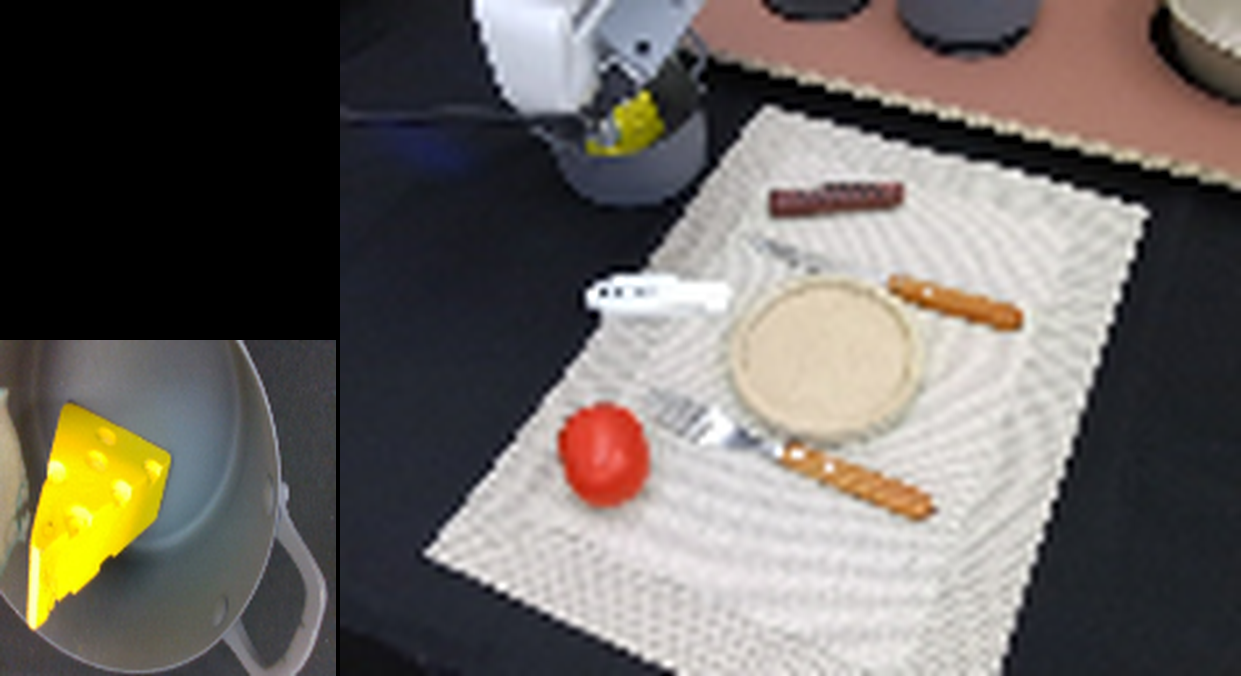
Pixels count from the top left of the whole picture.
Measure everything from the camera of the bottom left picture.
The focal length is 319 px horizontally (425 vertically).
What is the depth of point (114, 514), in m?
0.14
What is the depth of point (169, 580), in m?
0.17
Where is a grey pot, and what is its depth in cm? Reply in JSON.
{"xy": [229, 485], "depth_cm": 16.4}
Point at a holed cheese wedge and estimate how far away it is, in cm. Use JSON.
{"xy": [93, 512], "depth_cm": 13.0}
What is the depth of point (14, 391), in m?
0.15
